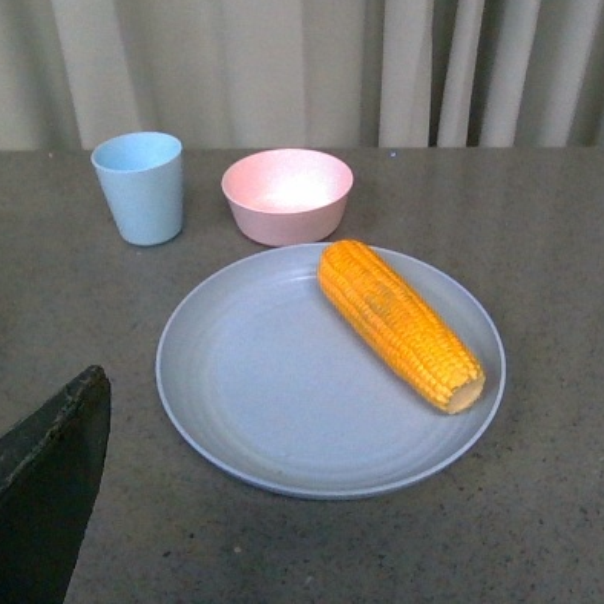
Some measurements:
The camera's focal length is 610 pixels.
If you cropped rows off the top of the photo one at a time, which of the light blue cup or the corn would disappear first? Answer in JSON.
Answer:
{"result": "the light blue cup"}
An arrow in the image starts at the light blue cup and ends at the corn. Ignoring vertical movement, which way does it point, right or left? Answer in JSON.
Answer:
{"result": "right"}
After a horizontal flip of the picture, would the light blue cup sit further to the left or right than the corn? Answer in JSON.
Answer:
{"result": "right"}
